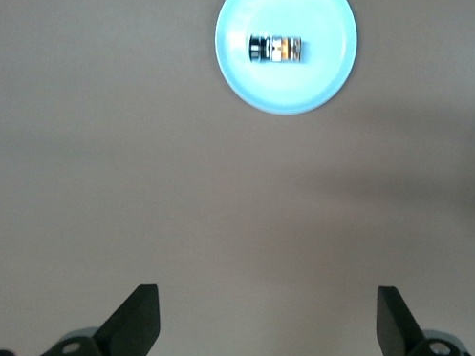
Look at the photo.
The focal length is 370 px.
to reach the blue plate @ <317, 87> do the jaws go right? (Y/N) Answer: Y
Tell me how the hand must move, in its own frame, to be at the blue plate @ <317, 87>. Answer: right: 4.5 centimeters, up: 14.0 centimeters, forward: 35.7 centimeters
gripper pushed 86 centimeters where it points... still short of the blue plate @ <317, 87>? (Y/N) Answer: N
